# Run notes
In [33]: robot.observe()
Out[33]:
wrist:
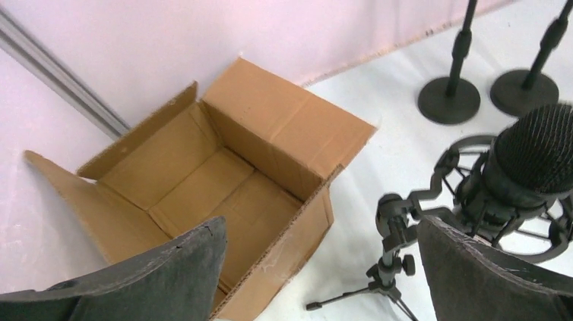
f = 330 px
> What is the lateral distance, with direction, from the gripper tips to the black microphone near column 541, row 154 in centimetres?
11.4 cm to the right
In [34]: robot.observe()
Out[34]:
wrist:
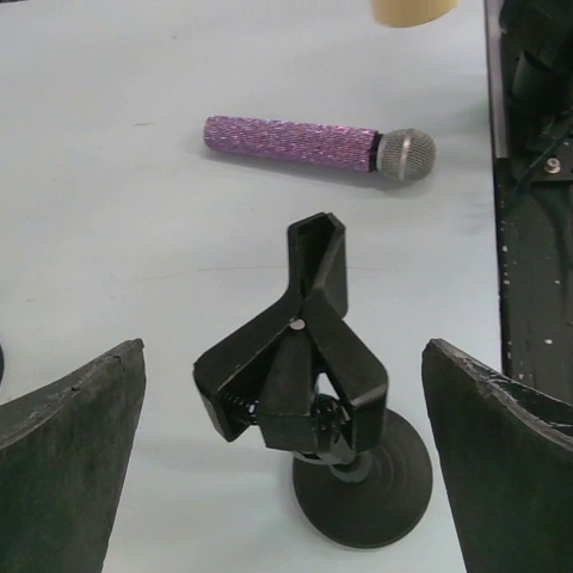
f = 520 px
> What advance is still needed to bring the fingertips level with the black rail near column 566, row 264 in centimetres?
21.8 cm
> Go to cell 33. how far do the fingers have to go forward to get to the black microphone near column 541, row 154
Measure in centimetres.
3.8 cm
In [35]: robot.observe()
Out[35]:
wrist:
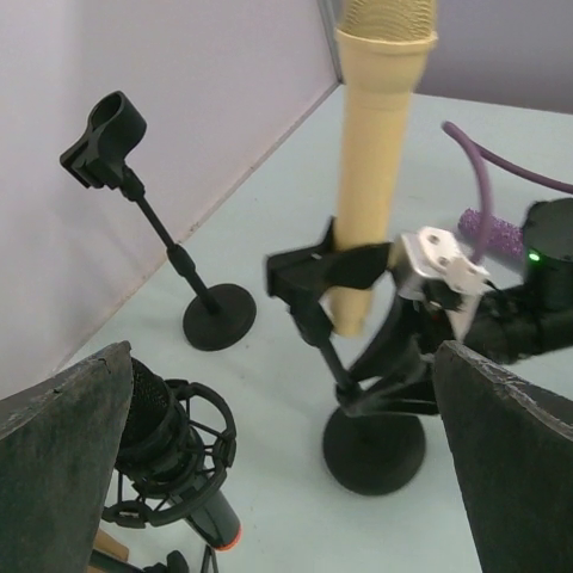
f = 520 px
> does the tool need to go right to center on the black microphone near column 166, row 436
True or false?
False
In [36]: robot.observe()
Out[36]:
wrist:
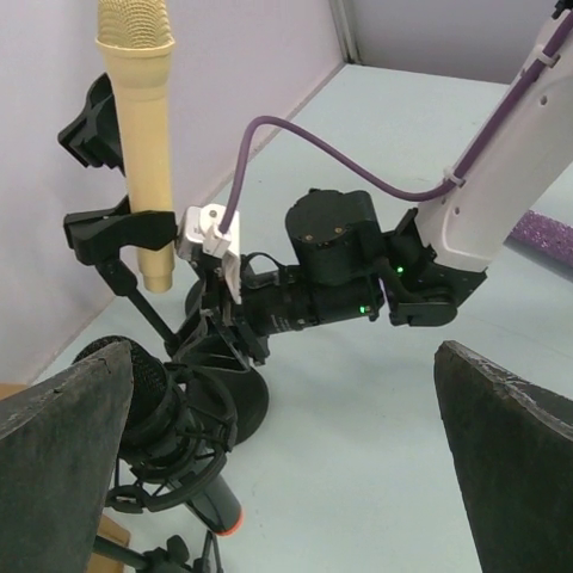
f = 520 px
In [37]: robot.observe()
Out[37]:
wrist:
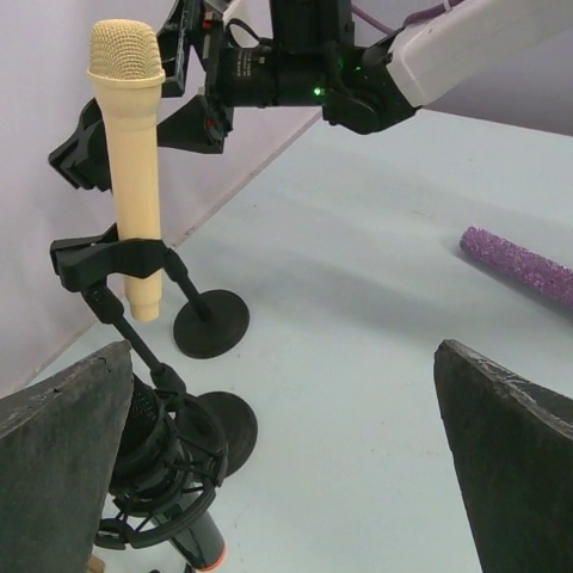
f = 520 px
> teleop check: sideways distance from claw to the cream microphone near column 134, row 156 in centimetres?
10.6 cm to the left
